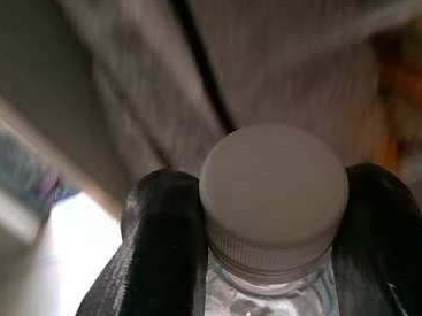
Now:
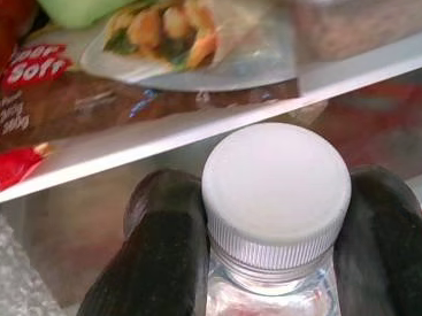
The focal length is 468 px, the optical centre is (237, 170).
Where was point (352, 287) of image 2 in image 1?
on the gripper
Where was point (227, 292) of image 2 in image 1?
moved
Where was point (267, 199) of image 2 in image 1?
moved
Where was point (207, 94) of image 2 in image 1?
out of view
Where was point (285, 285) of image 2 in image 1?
moved
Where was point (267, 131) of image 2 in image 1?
moved
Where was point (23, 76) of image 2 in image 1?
out of view
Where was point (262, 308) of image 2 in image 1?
moved
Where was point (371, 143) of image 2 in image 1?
out of view
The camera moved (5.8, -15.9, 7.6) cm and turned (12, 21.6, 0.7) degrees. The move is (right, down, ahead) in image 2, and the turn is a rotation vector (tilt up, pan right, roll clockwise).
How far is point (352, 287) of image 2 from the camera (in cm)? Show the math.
In image 1: it moves with the camera, so can't triangulate
Depth by eye ≈ 8.1 cm
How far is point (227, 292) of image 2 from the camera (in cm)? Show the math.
In image 1: it moved, so can't triangulate
Depth by eye ≈ 10.4 cm
